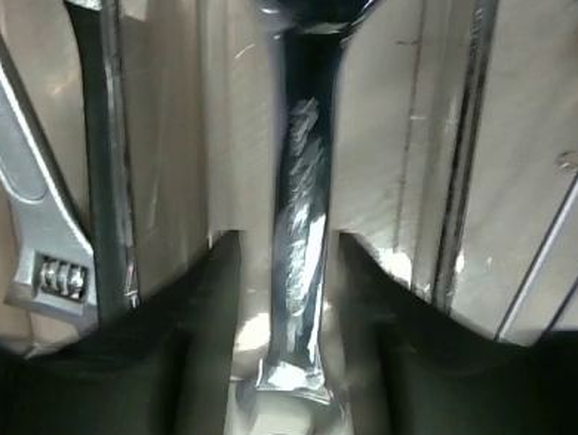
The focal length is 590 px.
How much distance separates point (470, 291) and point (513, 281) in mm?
15

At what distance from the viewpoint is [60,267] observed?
8.04 inches

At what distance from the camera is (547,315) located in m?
0.203

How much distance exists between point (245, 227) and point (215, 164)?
0.084ft

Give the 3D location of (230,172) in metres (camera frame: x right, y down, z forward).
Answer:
(-0.020, -0.015, 0.200)

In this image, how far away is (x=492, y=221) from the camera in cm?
19.1

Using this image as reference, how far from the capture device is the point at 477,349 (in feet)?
0.241

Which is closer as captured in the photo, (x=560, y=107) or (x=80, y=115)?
(x=560, y=107)

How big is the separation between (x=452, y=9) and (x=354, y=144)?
0.051m

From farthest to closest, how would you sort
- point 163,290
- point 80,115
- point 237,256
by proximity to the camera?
point 80,115
point 237,256
point 163,290

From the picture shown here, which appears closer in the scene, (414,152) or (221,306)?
(221,306)

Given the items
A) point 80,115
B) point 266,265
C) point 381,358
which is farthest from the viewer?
point 266,265

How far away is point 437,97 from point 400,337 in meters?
0.113

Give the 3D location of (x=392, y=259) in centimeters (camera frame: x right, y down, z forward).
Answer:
(3.5, 1.4, 20.4)

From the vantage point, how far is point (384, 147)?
0.186 m

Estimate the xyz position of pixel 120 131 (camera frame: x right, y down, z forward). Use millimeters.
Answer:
(-51, -26, 176)

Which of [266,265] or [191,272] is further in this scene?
[266,265]

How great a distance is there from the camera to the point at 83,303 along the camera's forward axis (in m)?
0.211

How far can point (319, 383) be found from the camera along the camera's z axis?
18.0 cm

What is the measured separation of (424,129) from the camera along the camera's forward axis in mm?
181

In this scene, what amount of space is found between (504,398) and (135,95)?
0.156 m

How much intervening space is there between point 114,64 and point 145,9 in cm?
1.9

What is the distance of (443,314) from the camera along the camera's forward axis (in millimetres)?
92
